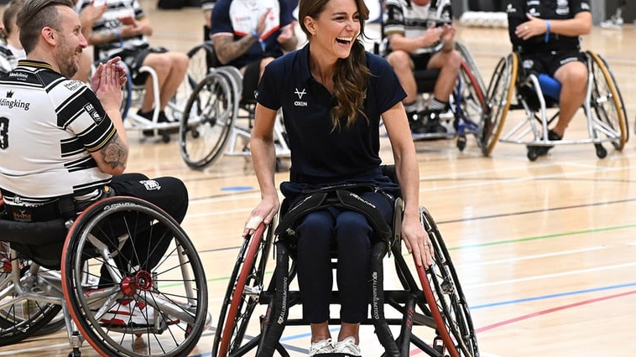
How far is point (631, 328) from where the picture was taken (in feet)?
25.5

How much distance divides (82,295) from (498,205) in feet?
19.4

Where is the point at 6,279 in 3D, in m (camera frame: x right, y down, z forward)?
(-0.99, 0.32, 7.53)

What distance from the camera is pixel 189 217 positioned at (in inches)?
487

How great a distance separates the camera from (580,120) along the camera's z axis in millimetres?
18612

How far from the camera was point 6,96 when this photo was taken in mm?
7157

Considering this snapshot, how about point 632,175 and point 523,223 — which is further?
point 632,175

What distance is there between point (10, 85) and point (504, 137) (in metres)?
9.78

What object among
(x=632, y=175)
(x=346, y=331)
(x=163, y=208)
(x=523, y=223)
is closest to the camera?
(x=346, y=331)

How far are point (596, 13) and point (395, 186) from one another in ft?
88.7

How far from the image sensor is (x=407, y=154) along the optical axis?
688cm

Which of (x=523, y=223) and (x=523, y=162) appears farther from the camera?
(x=523, y=162)

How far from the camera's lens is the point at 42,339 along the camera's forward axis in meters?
8.08

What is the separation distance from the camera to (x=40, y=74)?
7.16 meters

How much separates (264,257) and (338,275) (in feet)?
1.14

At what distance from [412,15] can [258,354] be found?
981cm

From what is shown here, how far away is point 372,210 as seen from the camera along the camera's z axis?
21.3ft

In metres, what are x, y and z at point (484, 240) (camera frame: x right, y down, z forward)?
(0.76, 0.28, 10.82)

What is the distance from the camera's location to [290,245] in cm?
669

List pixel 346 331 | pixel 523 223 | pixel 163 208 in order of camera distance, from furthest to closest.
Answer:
pixel 523 223 > pixel 163 208 > pixel 346 331

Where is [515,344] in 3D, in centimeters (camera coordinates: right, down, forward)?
(63, 53, 757)

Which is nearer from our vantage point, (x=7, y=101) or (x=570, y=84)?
(x=7, y=101)

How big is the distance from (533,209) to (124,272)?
5184mm
